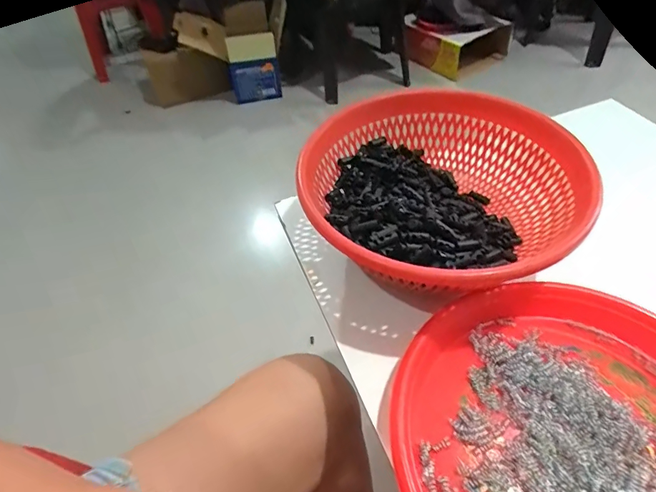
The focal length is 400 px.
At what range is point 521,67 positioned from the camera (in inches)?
70.42

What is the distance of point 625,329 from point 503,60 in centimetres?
172.4

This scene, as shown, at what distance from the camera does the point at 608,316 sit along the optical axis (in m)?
0.345

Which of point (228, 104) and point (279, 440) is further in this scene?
point (228, 104)

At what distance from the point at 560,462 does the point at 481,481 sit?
0.055 metres

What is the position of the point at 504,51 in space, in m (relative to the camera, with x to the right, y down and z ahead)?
(0.733, -0.809, 1.680)

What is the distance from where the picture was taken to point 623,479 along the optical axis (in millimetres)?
267

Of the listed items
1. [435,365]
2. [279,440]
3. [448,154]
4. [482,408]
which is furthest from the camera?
[448,154]

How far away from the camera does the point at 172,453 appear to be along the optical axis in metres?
0.371

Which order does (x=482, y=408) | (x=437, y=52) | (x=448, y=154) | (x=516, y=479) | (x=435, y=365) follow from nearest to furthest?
(x=516, y=479) < (x=482, y=408) < (x=435, y=365) < (x=448, y=154) < (x=437, y=52)

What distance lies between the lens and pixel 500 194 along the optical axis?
0.445 m

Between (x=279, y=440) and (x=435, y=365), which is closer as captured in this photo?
(x=435, y=365)

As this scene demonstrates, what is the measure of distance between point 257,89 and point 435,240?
1.463 metres

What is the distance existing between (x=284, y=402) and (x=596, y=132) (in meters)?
0.559

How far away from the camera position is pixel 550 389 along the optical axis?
1.011ft

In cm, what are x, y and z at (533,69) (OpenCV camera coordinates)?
(91.7, -79.1, 180.9)

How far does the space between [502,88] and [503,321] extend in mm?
1760

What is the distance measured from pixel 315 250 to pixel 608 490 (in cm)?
30.4

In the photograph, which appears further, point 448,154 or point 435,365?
point 448,154

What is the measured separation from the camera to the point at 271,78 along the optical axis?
5.312 feet

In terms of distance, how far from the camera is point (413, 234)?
13.01 inches

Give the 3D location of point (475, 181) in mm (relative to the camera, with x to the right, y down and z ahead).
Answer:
(171, -75, 471)

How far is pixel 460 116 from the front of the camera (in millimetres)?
456
